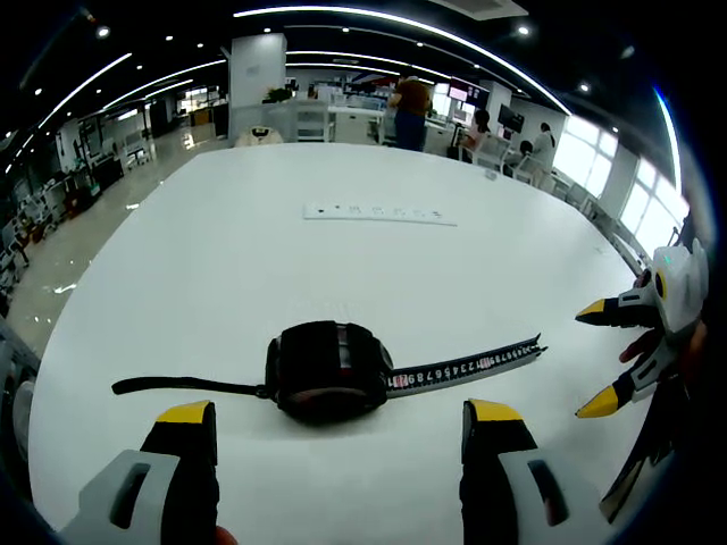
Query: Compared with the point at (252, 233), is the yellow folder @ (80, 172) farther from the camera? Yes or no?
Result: not visible
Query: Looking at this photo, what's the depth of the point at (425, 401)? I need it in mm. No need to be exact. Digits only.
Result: 191
